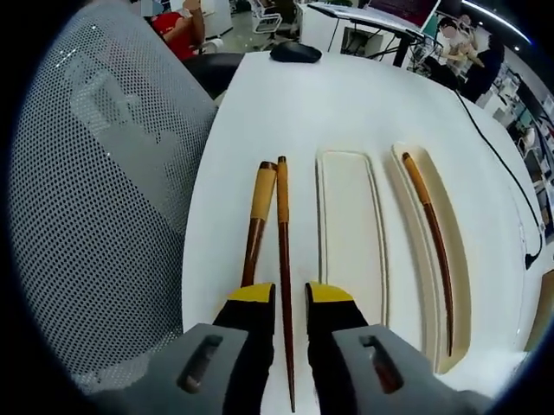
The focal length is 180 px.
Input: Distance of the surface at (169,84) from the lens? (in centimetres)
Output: About 14 cm.
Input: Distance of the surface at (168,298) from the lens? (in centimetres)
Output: About 13 cm.
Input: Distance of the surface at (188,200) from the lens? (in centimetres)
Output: About 18 cm.
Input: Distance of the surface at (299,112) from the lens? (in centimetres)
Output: About 20 cm.
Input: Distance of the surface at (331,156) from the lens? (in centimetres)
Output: About 17 cm.
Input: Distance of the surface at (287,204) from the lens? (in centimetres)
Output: About 15 cm.
